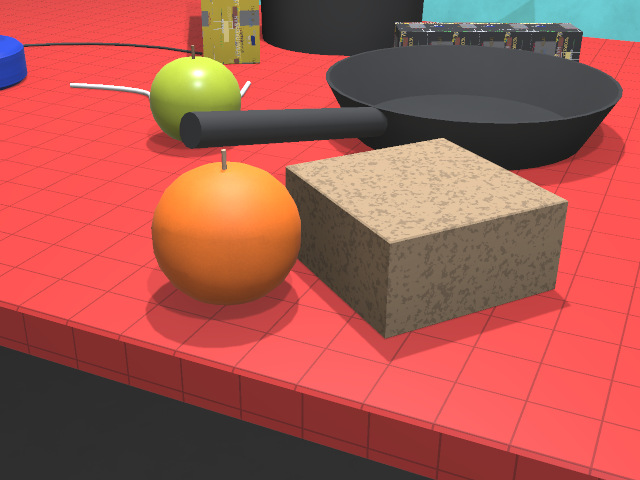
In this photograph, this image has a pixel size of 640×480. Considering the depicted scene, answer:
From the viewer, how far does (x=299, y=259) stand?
48.8 centimetres

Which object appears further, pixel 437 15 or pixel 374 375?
pixel 437 15

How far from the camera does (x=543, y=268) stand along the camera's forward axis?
0.450 metres

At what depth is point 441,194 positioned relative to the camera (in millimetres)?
443

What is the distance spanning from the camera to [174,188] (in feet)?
1.375

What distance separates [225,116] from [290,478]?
3.223 feet

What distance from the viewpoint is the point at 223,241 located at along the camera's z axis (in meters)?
0.400

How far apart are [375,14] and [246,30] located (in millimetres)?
148

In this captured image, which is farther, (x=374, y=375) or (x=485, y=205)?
(x=485, y=205)

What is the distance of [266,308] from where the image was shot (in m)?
0.440

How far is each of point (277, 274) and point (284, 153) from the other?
0.247 metres

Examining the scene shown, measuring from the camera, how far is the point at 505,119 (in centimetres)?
72.3

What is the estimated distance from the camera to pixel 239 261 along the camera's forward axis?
0.404 meters

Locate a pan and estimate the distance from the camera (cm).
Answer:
[437, 94], 79.0 cm

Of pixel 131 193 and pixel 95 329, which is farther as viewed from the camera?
pixel 131 193

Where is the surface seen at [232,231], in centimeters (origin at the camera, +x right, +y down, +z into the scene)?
(-4.2, -0.4, 40.1)

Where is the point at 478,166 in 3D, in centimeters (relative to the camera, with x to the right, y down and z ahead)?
(9.1, -4.2, 48.1)

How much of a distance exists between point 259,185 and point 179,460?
1.089 meters
